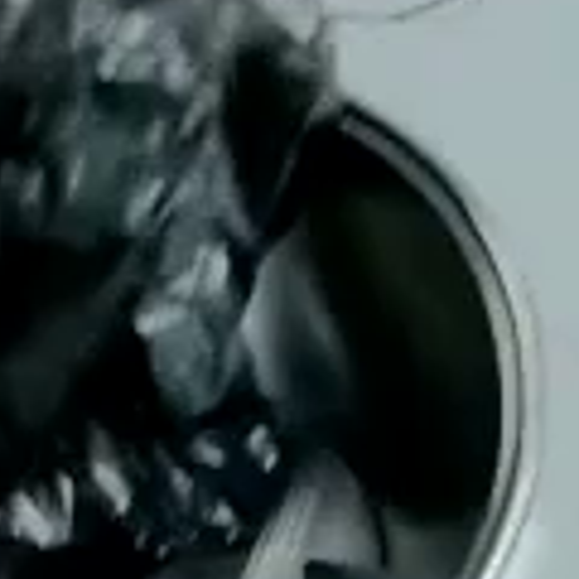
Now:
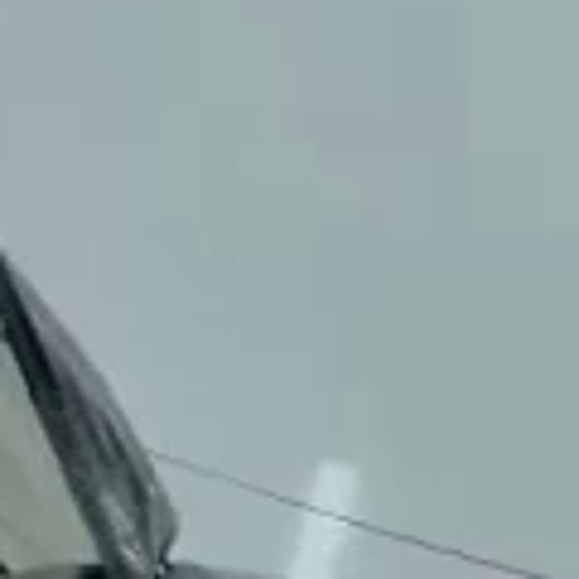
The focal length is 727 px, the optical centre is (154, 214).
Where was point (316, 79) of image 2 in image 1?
[576, 141]
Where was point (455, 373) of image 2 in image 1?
out of view
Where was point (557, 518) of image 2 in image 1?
out of view
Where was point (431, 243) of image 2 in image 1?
out of view
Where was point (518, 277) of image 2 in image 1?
out of view
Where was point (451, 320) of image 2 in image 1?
out of view
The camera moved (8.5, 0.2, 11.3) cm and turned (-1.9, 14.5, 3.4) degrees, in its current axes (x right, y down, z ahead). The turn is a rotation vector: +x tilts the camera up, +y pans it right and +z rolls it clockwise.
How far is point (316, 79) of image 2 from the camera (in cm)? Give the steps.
In image 1: (576, 141)
Lens distortion: too large to triangulate
Depth by eye ≈ 56.2 cm
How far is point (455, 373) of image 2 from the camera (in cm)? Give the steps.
In image 1: out of view, so can't triangulate
Depth by eye ≈ 41.4 cm
